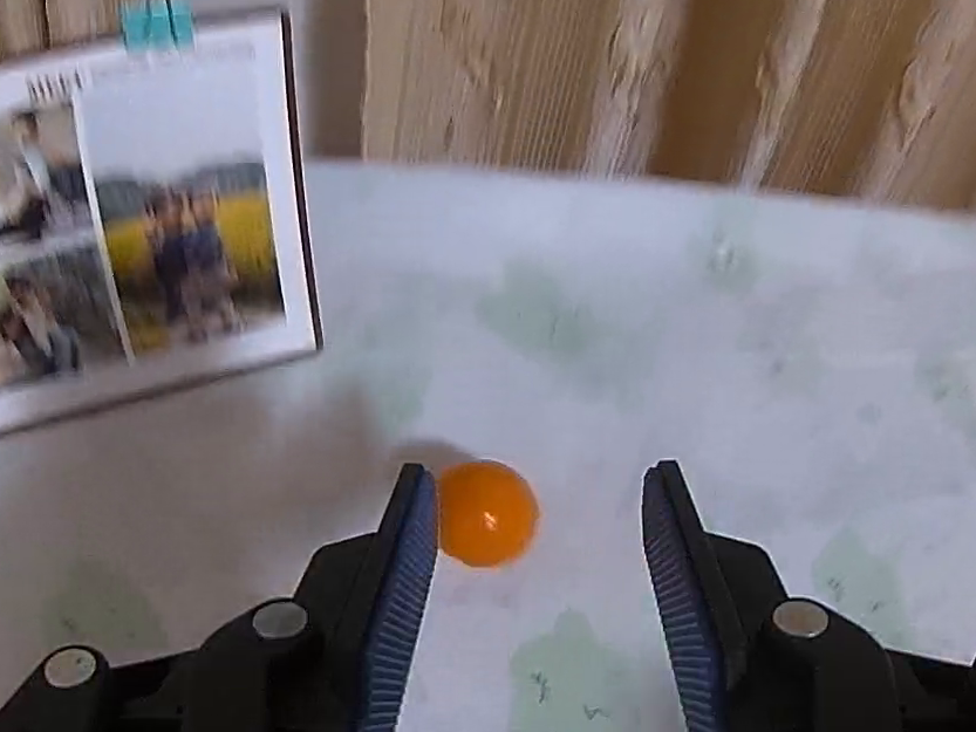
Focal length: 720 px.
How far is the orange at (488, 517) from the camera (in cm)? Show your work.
True size ≈ 3.5 cm
Endpoints: (487, 460), (489, 566)
Size in the image = √((489 − 487)² + (566 − 460)²) = 106 px
Distance from the camera = focal length × true size ÷ size in the image = 720 × 3.5 ÷ 106 = 23.8 cm
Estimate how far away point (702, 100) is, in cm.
63.3
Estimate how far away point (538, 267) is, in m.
0.366
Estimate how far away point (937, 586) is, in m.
0.258
